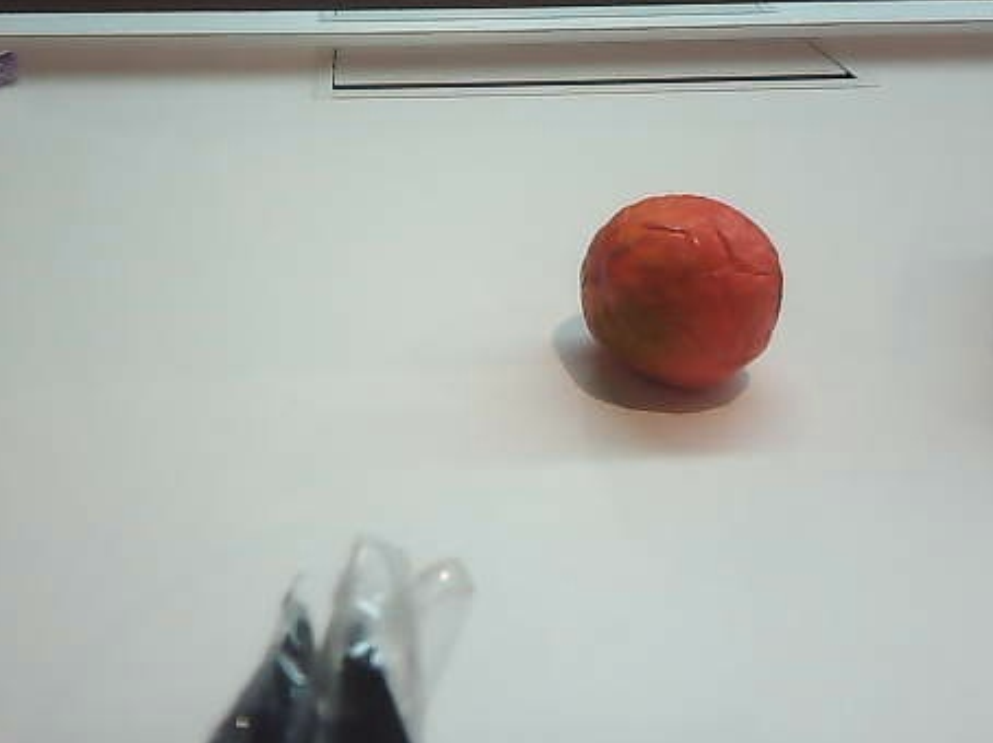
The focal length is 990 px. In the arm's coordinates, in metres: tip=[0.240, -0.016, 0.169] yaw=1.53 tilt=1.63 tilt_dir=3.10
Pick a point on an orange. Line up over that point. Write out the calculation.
Orange: pixel (681, 289)
Spot straight below the gripper: below the image
Offset right in the image ≈ 0.097 m
Offset up in the image ≈ 0.247 m
Image right, in the arm's axes = (cos(yaw), sin(yaw)) = (cos(1.53), sin(1.53)) = (0.041, 0.999)
Image up, in the arm's axes = (-sin(yaw), cos(yaw)) = (-0.999, 0.041)
Move = offset right × image right + offset up × image up = 0.097 × (0.041, 0.999) + 0.247 × (-0.999, 0.041) = (-0.243, 0.107) m
New position = tip + move = (0.240, -0.016) + (-0.243, 0.107) = (-0.003, 0.091) m
Distance to move = √((-0.243)² + 0.107²) = 0.266 m
Already lined up (within 0.02 m)? 0.266 ≥ 0.02, so no
